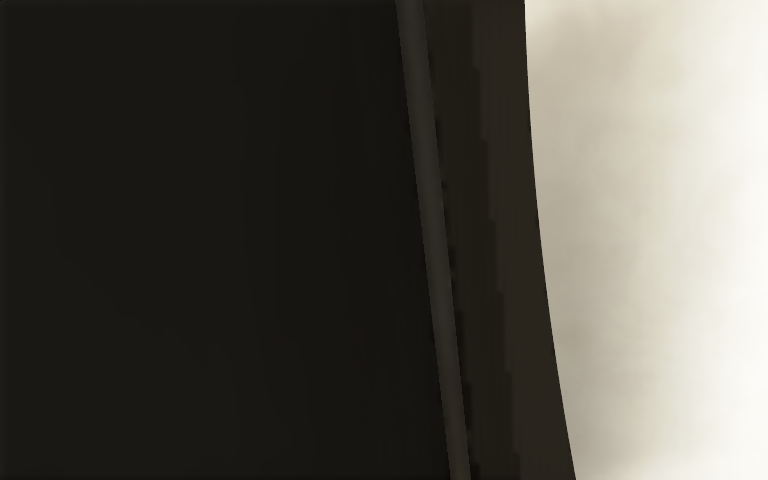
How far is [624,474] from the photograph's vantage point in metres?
1.982

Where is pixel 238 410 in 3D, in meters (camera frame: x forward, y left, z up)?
(0.178, 0.050, -0.059)

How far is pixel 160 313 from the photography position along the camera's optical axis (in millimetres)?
136

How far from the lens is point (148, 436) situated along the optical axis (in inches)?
4.95

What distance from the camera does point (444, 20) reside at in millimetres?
86

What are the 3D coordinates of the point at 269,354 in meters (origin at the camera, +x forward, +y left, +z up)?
(0.212, 0.047, -0.047)

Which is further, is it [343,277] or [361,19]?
[361,19]

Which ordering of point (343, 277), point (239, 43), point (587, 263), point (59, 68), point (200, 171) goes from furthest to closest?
point (587, 263) → point (343, 277) → point (239, 43) → point (200, 171) → point (59, 68)

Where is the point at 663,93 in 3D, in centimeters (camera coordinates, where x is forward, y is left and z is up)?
(154.8, -84.0, 44.0)

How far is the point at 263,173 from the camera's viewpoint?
0.227 meters

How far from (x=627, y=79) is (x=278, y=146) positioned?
1570mm

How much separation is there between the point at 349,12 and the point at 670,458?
81.95 inches

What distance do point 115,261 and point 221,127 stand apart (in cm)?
8.2

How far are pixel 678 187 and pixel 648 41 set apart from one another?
0.460 m

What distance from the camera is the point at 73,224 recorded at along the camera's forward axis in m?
0.108

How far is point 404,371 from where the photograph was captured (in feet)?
2.396

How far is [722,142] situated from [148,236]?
1837mm

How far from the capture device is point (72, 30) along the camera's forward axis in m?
0.113

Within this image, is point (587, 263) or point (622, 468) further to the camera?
point (622, 468)

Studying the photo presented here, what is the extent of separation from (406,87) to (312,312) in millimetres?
1420

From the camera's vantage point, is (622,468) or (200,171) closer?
(200,171)

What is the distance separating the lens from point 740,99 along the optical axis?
153.5cm

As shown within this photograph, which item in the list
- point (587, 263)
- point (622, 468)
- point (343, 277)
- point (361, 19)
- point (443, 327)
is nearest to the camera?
point (343, 277)
